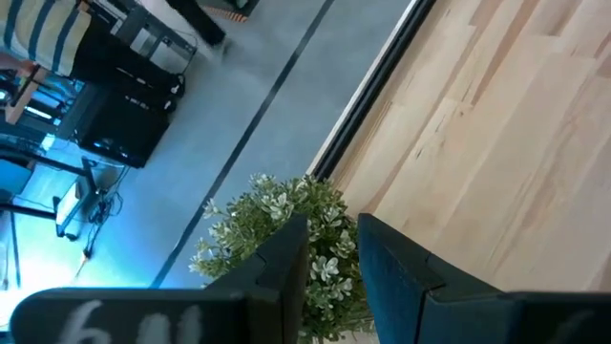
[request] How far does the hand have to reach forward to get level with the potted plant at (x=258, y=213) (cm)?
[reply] 13.1 cm along the approach axis.
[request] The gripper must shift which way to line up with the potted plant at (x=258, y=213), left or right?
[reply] Going by the photo, left.
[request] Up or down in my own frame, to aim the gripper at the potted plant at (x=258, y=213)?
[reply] The gripper should go down.
